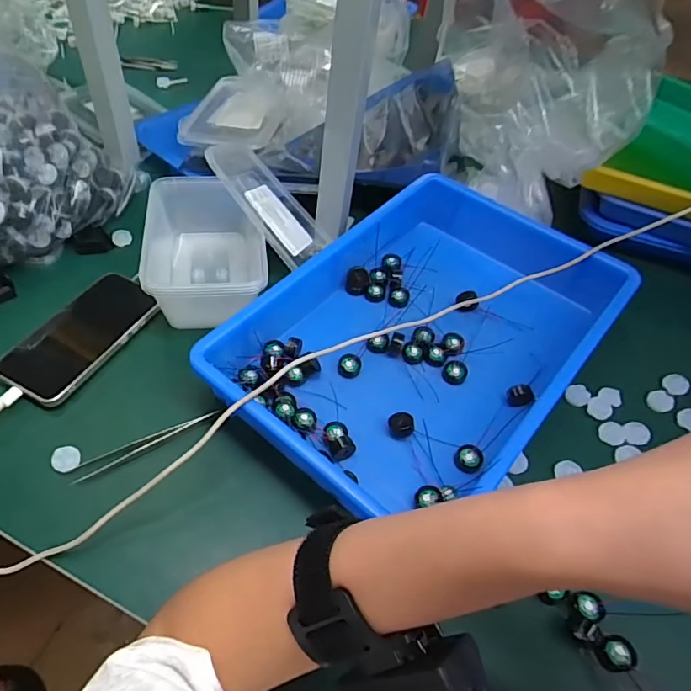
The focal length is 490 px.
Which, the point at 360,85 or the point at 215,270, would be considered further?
the point at 215,270

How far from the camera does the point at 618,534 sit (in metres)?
0.152

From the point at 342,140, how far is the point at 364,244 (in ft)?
0.334

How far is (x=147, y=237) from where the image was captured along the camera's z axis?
0.462m

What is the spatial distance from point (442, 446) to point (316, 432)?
0.108 metres

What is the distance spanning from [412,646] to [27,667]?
983mm

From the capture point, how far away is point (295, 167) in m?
0.586

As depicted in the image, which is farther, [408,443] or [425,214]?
[425,214]

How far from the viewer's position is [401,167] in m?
0.636

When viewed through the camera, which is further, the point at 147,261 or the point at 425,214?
the point at 425,214

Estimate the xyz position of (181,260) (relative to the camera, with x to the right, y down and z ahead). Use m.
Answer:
(-0.182, -0.093, 0.533)

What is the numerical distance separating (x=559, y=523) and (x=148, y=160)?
69.1 cm

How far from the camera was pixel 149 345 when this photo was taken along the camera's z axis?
0.466m

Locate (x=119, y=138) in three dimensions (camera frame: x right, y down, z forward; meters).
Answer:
(-0.290, -0.264, 0.618)

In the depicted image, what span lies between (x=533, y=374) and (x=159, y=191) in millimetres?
412

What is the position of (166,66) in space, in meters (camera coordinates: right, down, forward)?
(-0.317, -0.489, 0.860)

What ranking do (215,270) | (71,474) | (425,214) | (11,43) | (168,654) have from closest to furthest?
(168,654)
(71,474)
(215,270)
(425,214)
(11,43)

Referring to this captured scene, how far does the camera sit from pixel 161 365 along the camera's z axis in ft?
1.499

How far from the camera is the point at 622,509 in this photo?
0.511 ft

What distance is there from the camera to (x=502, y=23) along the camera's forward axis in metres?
0.548

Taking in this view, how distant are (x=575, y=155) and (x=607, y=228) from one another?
0.400 feet

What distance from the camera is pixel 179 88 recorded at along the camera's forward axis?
0.823m

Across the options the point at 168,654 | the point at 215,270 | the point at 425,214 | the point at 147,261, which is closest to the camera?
the point at 168,654
